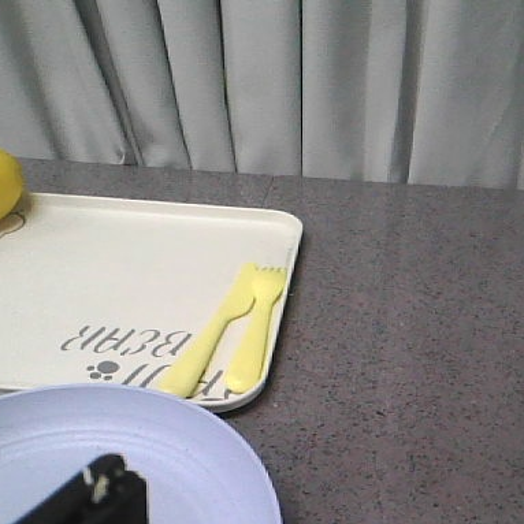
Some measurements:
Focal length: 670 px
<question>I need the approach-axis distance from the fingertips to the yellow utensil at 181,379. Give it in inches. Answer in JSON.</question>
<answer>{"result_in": 11.3}</answer>
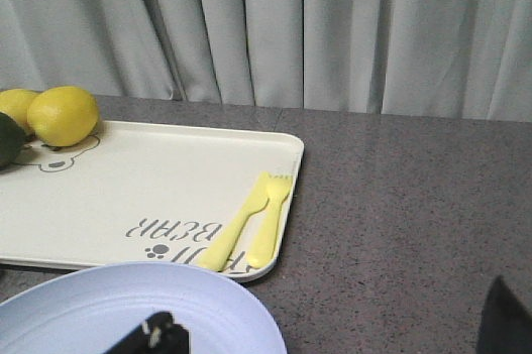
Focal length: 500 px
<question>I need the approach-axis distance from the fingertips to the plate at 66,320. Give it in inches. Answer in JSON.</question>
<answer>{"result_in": 8.4}</answer>
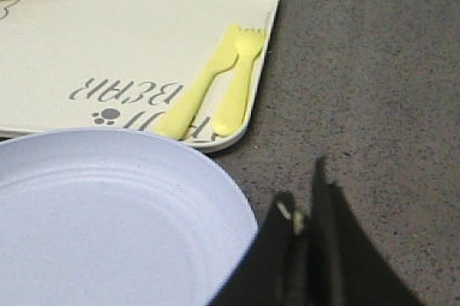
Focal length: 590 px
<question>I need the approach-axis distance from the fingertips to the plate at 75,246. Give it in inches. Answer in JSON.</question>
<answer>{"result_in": 7.5}</answer>
